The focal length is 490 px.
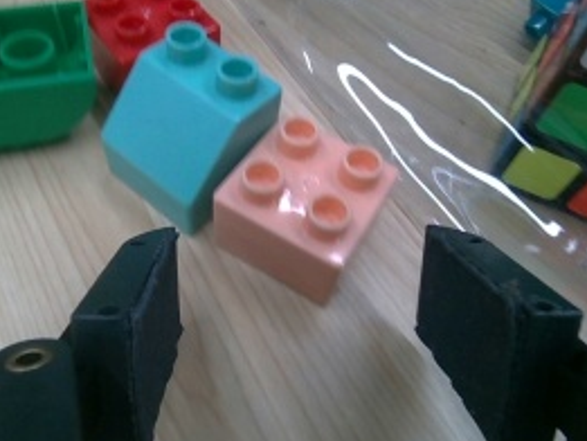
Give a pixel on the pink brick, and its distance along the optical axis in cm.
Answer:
[306,201], 10.6 cm

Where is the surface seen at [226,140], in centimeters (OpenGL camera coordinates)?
(-1.5, 1.7, -10.5)

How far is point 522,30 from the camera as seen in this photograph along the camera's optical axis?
0.611 feet

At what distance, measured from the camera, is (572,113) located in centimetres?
11.7

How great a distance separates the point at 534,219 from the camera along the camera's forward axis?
0.448ft

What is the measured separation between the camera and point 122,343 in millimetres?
62

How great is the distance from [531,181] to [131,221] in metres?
0.105

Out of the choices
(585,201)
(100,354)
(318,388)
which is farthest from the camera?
(585,201)

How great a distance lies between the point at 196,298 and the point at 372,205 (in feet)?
0.147

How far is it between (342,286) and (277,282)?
16mm

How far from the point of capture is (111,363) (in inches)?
2.46

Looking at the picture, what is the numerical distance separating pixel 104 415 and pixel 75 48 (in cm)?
10.0

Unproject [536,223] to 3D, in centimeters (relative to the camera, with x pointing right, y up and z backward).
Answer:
(6.5, -0.1, -13.6)

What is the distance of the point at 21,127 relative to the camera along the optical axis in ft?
0.390

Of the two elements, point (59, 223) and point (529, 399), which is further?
point (59, 223)

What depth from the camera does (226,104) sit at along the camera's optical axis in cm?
10.6

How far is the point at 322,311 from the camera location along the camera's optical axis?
0.114 meters

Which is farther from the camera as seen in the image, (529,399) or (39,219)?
(39,219)
